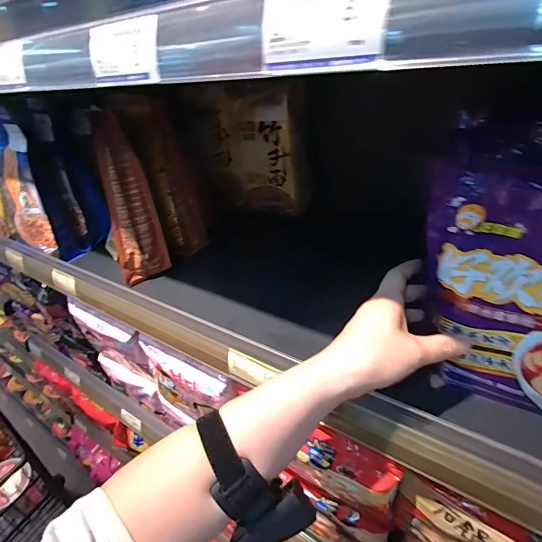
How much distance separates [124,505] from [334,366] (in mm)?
182

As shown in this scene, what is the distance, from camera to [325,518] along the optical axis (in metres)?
0.505

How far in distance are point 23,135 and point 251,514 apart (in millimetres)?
599

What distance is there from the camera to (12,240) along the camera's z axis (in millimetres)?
716

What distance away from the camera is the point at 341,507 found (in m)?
0.462

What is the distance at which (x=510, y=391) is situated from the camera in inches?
12.49

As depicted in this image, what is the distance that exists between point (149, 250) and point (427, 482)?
0.444 metres

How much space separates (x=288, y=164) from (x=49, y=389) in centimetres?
125.1

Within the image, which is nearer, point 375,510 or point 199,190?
point 375,510

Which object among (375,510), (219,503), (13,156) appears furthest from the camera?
(13,156)

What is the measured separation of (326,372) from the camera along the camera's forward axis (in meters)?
0.278

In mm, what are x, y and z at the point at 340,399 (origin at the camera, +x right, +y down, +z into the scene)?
(51, 97, 275)

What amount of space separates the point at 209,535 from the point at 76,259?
0.529 m

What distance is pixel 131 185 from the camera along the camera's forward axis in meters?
0.484

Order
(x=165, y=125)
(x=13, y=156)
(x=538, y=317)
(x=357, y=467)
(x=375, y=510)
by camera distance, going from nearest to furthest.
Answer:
(x=538, y=317) < (x=357, y=467) < (x=375, y=510) < (x=165, y=125) < (x=13, y=156)

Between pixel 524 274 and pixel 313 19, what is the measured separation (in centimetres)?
23.5

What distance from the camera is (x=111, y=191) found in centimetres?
46.9

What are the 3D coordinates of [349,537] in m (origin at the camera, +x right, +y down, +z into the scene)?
(0.107, 0.370, 0.509)

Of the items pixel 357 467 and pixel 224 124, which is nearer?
pixel 357 467

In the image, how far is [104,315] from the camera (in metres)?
0.591

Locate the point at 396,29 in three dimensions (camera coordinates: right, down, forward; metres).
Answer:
(0.055, -0.107, 0.160)

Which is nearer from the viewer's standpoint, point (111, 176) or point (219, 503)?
point (219, 503)

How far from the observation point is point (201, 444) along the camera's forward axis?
26.5cm
